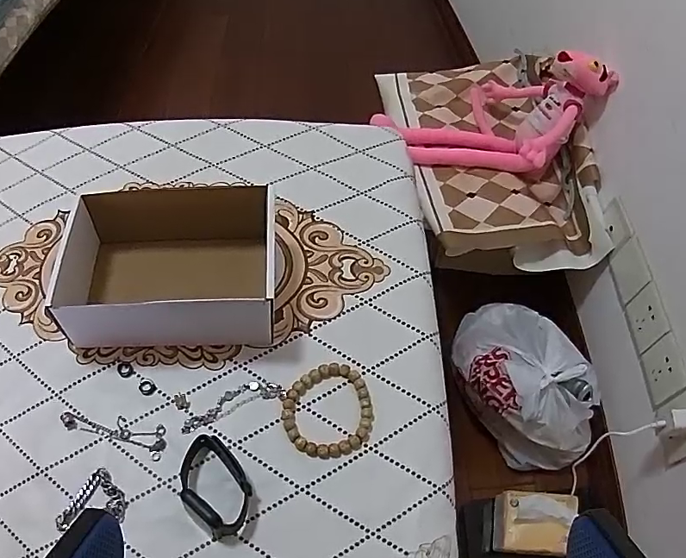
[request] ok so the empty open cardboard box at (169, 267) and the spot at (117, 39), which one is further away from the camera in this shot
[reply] Looking at the empty open cardboard box at (169, 267) and the spot at (117, 39), the one further back is the spot at (117, 39).
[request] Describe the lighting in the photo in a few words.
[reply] Fairly bright indoor lighting
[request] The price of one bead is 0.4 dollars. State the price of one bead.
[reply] One bead costs 0.4 dollars.
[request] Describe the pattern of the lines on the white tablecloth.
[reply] Dotted diagonal crisscross lines
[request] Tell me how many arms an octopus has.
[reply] An octopus has eight arms.
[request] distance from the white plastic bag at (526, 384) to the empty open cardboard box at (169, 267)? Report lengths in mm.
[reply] Measured in 3D, the distance from the white plastic bag at (526, 384) to the empty open cardboard box at (169, 267) is 525 mm.
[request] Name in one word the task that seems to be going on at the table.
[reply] Sorting
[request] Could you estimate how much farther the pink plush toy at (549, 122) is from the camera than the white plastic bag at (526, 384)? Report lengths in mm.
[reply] Taking the white plastic bag at (526, 384) as the reference, the pink plush toy at (549, 122) is farther away by 132 mm.
